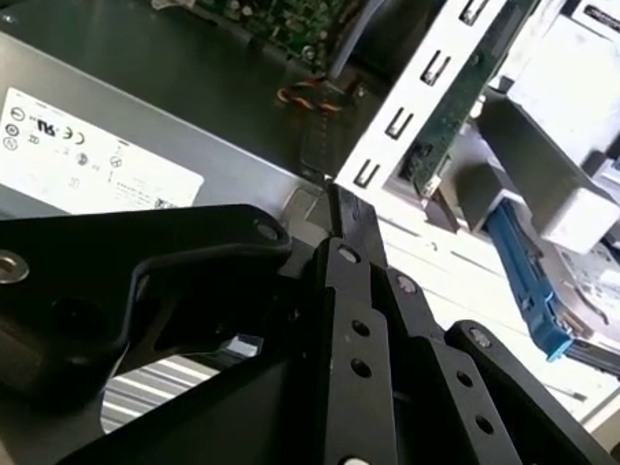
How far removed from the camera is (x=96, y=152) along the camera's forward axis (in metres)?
0.214

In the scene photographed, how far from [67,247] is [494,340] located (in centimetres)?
8.5

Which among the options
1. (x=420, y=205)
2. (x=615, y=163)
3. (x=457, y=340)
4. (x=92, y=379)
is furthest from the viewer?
(x=615, y=163)

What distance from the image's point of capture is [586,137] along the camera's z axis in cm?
36.1

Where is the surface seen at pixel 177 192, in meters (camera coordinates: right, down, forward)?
(-0.054, -0.016, 0.222)

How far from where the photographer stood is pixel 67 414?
6.9 centimetres

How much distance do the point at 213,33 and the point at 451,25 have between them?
0.182m

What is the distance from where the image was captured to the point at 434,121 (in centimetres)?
31.7

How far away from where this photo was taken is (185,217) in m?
0.106

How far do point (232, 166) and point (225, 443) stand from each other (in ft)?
0.519

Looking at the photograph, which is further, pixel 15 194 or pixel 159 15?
pixel 159 15

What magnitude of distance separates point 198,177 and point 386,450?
0.548ft

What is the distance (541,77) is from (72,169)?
282mm

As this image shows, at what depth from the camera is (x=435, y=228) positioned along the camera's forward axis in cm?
26.6

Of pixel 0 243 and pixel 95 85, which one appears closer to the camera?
pixel 0 243

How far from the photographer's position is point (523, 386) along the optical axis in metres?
0.102

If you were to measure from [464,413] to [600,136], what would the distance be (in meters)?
0.341

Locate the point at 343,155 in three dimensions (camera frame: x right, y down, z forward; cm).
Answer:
(1.3, -2.9, 20.8)

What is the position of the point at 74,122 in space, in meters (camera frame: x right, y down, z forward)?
(-0.090, -0.042, 0.208)

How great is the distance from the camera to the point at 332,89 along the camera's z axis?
0.294 meters

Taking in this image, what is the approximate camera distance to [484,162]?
372mm

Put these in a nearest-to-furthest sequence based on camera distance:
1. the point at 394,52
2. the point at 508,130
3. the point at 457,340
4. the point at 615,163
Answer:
the point at 457,340 → the point at 394,52 → the point at 508,130 → the point at 615,163

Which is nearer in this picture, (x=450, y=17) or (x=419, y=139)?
(x=450, y=17)
